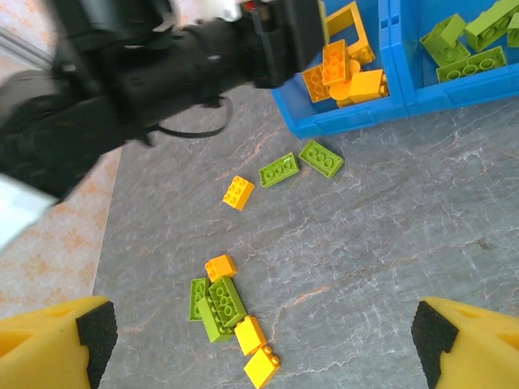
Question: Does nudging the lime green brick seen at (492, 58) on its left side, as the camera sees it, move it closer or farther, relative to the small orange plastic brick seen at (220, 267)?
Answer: Farther.

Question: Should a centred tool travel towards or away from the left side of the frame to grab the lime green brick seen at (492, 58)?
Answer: Away from.

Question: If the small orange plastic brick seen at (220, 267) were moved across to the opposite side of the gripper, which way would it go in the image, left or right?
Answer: Right.

